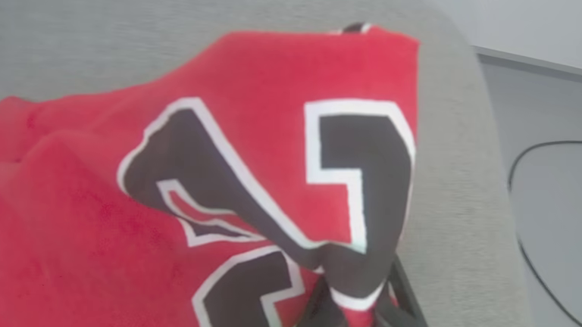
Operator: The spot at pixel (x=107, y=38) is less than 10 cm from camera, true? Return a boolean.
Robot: False
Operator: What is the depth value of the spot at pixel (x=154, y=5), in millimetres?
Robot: Somewhere near 278 mm.
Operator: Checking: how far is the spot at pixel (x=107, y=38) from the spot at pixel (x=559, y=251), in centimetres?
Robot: Just about 100.5 cm.
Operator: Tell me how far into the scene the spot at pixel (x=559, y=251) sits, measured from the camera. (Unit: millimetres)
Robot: Approximately 822 mm.
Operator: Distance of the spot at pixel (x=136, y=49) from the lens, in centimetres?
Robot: About 25.9 cm from the camera.
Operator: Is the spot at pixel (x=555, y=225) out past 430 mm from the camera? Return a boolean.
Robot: True
